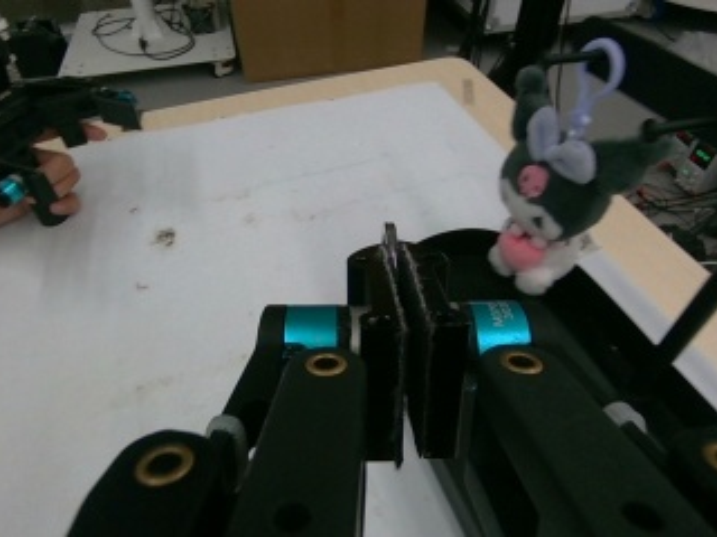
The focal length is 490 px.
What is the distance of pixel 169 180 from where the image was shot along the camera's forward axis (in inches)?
18.30

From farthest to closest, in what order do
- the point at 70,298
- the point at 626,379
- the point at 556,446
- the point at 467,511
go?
the point at 70,298 > the point at 626,379 > the point at 467,511 > the point at 556,446

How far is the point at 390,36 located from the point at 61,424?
196.1cm

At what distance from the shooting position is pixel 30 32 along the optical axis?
1.83m

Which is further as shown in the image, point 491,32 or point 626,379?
point 491,32

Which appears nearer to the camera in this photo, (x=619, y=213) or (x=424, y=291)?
(x=424, y=291)

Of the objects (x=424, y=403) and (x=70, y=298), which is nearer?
(x=424, y=403)

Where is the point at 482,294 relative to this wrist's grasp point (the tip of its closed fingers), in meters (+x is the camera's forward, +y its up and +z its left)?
(0.251, -0.013, -0.087)

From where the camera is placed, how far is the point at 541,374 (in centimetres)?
6.6

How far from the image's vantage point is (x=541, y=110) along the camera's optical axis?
0.874ft

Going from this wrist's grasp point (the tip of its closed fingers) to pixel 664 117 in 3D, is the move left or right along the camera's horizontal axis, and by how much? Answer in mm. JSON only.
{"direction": "right", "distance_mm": 131}

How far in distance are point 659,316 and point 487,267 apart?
0.13 meters

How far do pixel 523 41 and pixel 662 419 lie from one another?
1287mm

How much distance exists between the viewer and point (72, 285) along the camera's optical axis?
374mm

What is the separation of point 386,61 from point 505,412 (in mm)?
2128

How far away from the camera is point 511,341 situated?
82mm

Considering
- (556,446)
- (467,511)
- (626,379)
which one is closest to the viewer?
(556,446)

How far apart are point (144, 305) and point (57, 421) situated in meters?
0.10

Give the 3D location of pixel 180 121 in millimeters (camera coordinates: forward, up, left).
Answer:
(567, 173, 210)

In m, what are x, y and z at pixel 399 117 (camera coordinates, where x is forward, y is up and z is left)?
(0.541, 0.168, -0.046)

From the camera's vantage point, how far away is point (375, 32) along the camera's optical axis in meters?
1.91

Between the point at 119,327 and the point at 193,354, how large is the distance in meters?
0.06

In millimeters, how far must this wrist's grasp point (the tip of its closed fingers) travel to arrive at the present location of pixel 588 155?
191

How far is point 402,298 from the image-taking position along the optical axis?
9.6 cm

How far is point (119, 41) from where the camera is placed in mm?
1936

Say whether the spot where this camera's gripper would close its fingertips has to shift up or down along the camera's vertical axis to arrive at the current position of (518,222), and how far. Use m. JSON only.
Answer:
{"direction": "up", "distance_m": 0.035}

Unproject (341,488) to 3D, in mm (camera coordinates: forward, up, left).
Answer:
(49, -22, 2)
